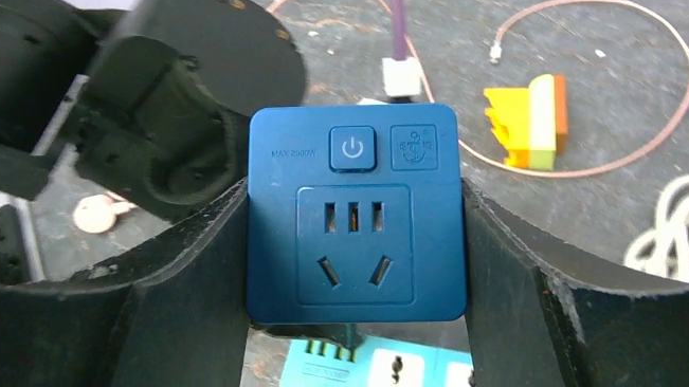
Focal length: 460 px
Relative to the camera, the dark blue plug block seen at <357, 238> sits at a depth of twelve centimetres.
For the dark blue plug block seen at <357, 238>, the width is six centimetres.
The camera sees the teal power strip seen at <323, 365> at a depth of thirty-one centimetres.
